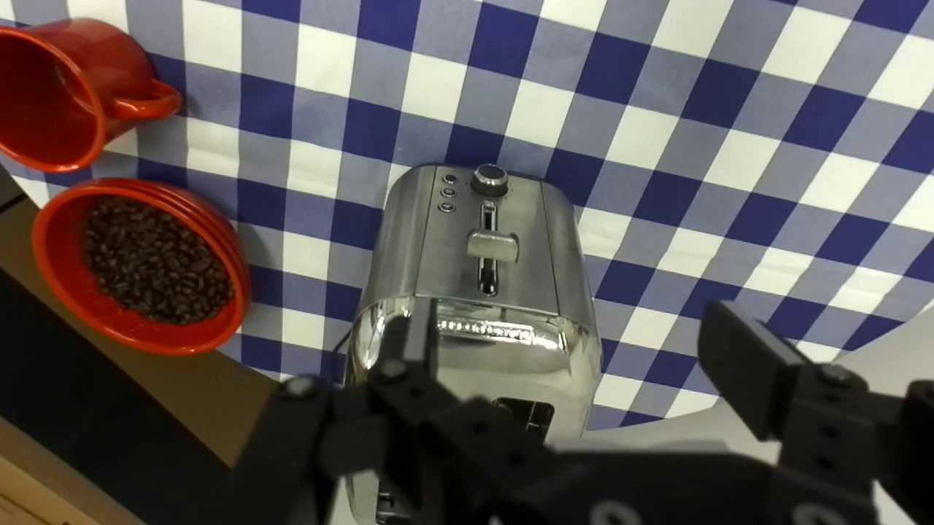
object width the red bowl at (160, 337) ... 15.8 cm
